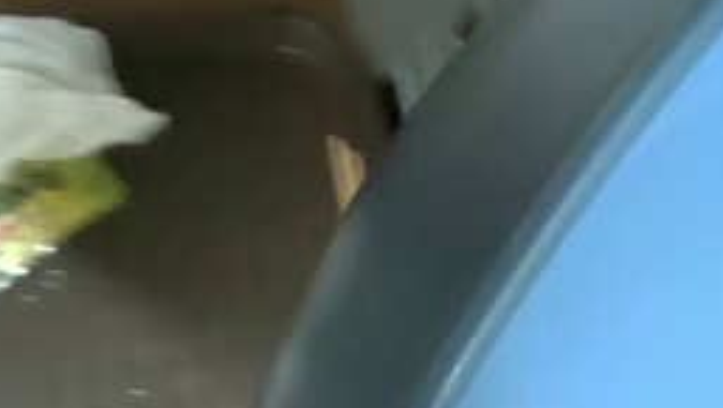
(1) Work out how far the surface at x=215, y=336 is from the camera's viewpoint.
Solution: Around 0.421 meters
(2) depth from camera for the surface at x=293, y=144
Solution: Around 0.470 meters
(3) Camera distance of the surface at x=133, y=263?
Solution: Around 0.414 meters
